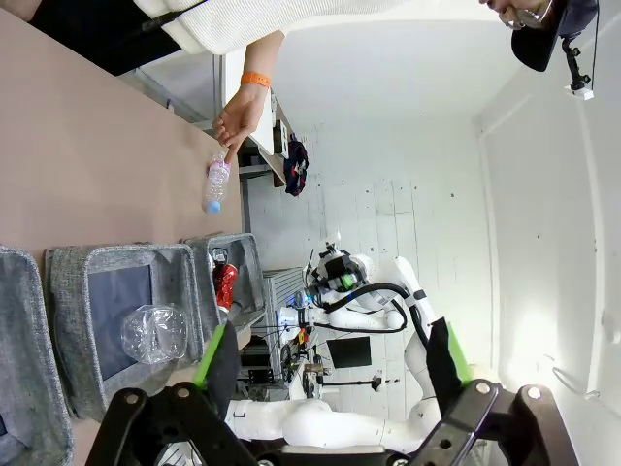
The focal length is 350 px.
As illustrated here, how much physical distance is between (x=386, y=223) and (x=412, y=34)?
197.8cm

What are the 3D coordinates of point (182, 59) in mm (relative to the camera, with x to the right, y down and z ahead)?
(-795, -1088, 1844)

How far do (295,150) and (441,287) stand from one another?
6.600 feet

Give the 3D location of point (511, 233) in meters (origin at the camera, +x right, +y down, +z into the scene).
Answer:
(1.851, -0.051, 2.934)

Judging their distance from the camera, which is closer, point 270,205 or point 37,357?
point 37,357

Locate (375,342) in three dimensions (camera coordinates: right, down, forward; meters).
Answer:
(0.606, 1.022, 3.348)

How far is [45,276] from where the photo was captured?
1.104 feet

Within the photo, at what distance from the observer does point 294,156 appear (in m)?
2.653

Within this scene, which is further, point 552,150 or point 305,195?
point 305,195

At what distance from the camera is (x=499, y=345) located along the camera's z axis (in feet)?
10.674

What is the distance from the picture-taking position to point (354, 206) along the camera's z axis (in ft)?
11.809

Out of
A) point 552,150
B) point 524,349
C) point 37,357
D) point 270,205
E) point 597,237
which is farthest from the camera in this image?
point 270,205

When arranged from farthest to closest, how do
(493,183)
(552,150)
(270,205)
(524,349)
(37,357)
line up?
(270,205)
(493,183)
(524,349)
(552,150)
(37,357)

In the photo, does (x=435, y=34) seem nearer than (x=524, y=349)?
Yes

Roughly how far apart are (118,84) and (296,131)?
3.305 m

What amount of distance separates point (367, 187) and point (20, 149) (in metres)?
3.422

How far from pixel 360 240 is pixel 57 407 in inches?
134.44

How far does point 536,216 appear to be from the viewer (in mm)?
2482

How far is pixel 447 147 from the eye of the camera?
3.437m

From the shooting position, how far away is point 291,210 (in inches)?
146.42

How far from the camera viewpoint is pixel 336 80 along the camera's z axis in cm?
260.6

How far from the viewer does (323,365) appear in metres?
2.751

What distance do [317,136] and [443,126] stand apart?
1.363 meters
